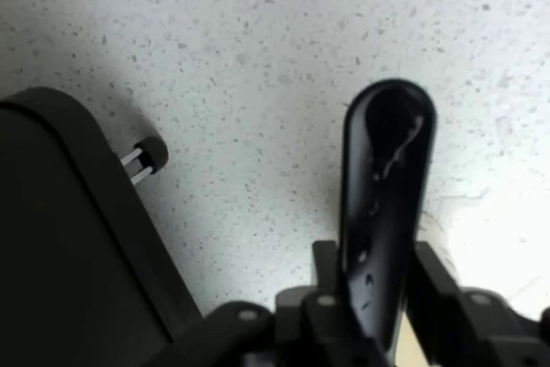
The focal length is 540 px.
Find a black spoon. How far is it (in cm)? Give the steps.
Location: (385, 168)
Edges: (341, 210), (417, 222)
Apparent size = sqrt((417 - 341)^2 + (222 - 210)^2) = 77 px
Actual size: about 1.9 cm
Distance from the camera = focal length * actual size / apparent size = 540 * 1.9 / 77 = 13.3 cm
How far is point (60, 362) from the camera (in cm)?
20.3
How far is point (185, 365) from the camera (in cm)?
10.3
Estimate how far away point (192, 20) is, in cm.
28.7
